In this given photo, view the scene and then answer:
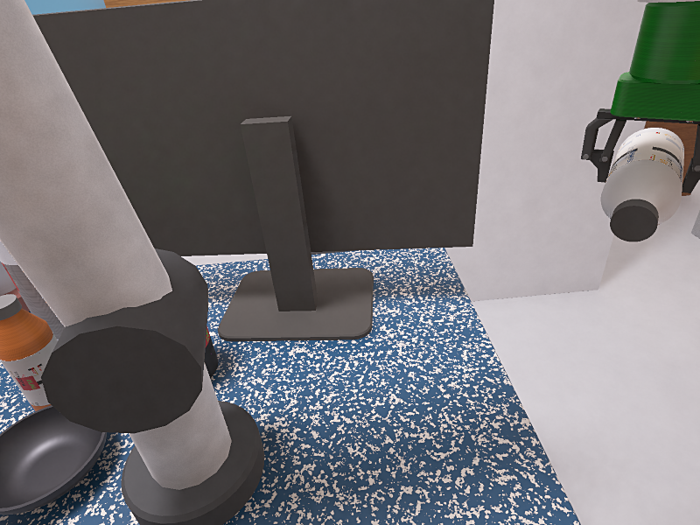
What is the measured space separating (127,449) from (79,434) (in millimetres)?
62

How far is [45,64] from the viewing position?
0.227m

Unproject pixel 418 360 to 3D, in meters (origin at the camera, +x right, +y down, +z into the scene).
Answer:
(0.086, 0.123, 0.535)

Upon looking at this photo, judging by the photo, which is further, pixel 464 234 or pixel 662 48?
pixel 464 234

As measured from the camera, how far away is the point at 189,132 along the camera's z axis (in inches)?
20.49

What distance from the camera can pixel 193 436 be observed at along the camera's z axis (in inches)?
13.98

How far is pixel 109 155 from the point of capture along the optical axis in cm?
54.2

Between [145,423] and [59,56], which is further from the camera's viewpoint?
[59,56]

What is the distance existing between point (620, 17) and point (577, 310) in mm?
1007

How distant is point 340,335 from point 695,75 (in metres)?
0.438

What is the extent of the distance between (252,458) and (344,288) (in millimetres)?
312

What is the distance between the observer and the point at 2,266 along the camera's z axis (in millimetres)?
667

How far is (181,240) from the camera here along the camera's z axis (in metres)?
0.603

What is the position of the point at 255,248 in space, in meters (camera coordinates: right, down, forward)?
(-0.133, -0.020, 0.602)

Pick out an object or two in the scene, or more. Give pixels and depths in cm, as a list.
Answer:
- bottle [644,184]: 33.1 cm
- monitor [314,130]: 51.0 cm
- bowl [44,459]: 44.9 cm

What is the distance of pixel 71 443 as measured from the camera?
0.464m

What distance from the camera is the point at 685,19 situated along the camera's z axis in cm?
28.7
